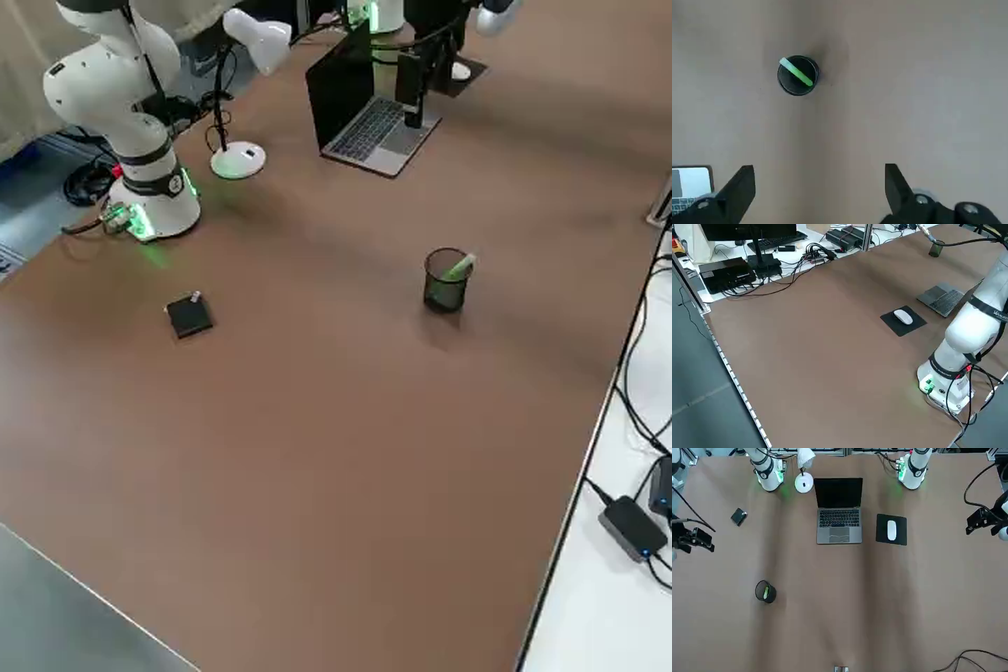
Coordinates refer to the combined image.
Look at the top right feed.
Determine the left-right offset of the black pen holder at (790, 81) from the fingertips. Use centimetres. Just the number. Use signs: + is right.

-9.1

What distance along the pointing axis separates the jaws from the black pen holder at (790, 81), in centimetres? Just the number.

34.3

